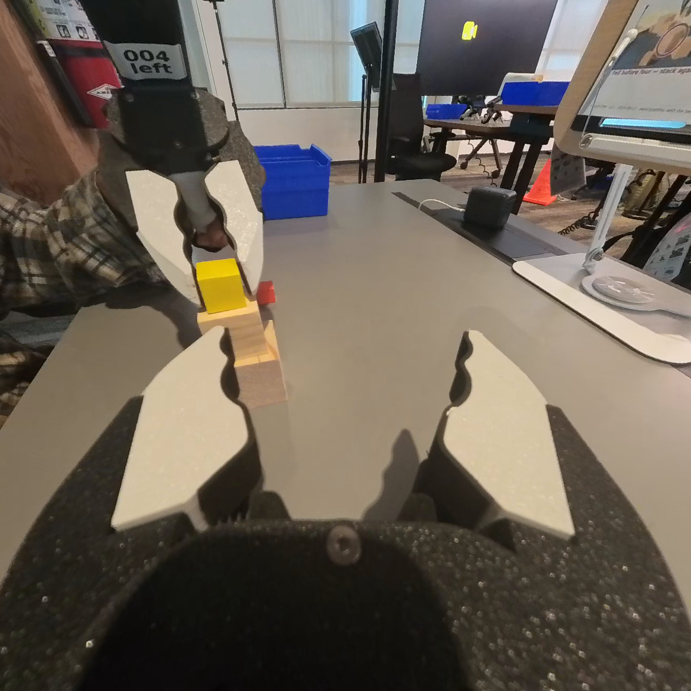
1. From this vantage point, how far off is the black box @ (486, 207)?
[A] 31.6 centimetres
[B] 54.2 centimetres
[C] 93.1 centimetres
B
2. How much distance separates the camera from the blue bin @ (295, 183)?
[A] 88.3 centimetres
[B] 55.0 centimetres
B
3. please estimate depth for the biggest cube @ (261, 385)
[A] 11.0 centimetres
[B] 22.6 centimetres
B
